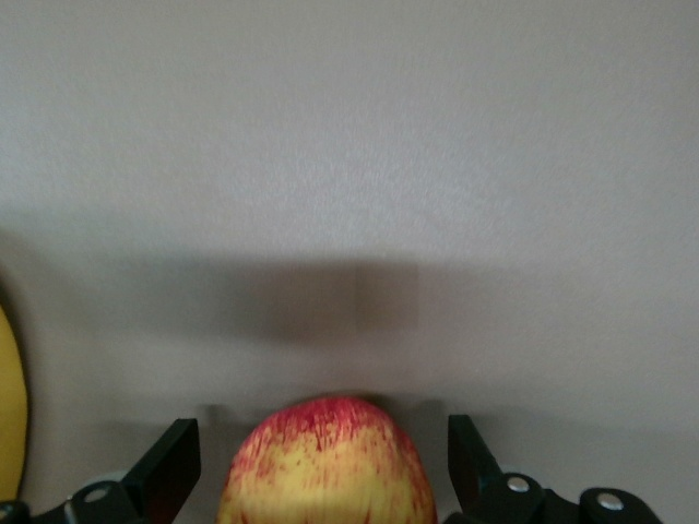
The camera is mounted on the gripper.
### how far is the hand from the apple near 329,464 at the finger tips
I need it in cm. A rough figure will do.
4 cm

